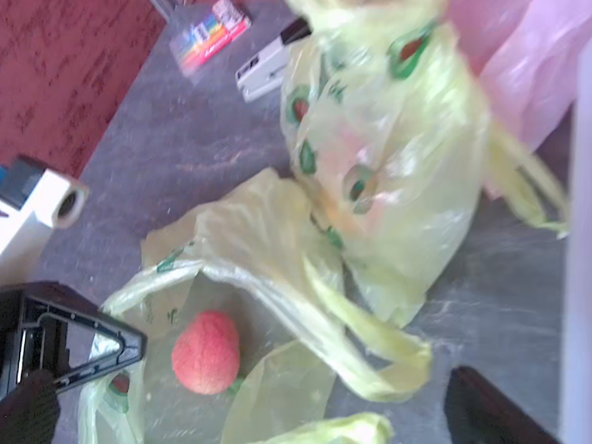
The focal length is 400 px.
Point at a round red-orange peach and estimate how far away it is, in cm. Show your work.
Pixel: (206, 352)
Edge pixels: (172, 352), (239, 352)
Size in the image = 239 - 172 = 67 px
Real size ≈ 6.3 cm
Distance = focal length × real size / size in the image = 400 × 6.3 / 67 = 37.6 cm
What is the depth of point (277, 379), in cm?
35.3
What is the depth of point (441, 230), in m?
0.277
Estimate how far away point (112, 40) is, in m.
0.756
